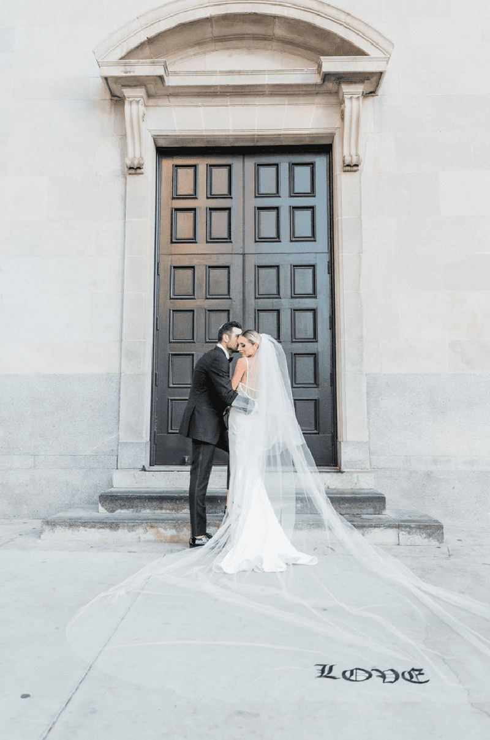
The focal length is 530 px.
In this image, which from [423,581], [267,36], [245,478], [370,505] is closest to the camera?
[423,581]

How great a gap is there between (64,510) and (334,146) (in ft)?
20.5

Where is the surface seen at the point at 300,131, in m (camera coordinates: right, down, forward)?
(0.79, -3.41, 7.54)

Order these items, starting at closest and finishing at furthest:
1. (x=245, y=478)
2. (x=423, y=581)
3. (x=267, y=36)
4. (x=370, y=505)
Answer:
(x=423, y=581), (x=245, y=478), (x=370, y=505), (x=267, y=36)

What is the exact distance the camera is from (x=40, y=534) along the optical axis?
238 inches

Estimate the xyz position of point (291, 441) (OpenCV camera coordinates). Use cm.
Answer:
(46, 71, 530)

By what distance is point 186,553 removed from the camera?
5.05m

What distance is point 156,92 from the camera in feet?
24.5

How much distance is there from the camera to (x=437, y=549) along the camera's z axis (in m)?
5.56

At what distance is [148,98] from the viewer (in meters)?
7.57

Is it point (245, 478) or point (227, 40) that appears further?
point (227, 40)

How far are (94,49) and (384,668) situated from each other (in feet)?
25.7

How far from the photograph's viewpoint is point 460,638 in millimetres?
3234

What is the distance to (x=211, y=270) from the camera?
776 cm

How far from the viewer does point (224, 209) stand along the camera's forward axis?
782 centimetres

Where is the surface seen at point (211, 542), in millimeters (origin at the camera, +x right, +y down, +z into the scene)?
(-322, 1638, 5016)

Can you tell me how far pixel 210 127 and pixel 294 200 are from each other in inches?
62.4

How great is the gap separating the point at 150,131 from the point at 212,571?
6.06m

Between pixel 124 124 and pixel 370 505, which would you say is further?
pixel 124 124

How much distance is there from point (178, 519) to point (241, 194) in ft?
15.5

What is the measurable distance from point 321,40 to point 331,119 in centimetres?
101

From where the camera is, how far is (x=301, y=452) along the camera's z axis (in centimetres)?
528

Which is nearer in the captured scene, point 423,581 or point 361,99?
point 423,581
